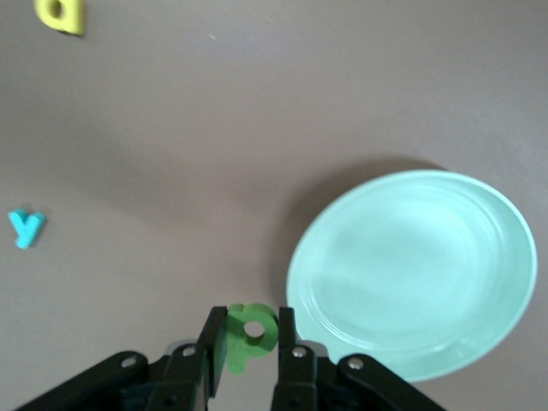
[INFO] est. distance the spot at 126,21 to the green plate at 412,275 (inches): 12
[INFO] est. distance the spot at 159,233 to the spot at 72,247 (inches): 3
[INFO] est. distance the spot at 87,61 to the spot at 292,17 (inches): 6
[INFO] est. distance the spot at 278,32 to the spot at 444,73 (inches): 5
[INFO] proximity winner the green plate at 412,275 vs the spot at 444,73: spot at 444,73
[INFO] estimated depth of the spot at 87,61 (inches): 9
[INFO] depth reading for the spot at 126,21 (inches): 9
[INFO] the spot at 159,233 or the spot at 278,32 in front: spot at 278,32
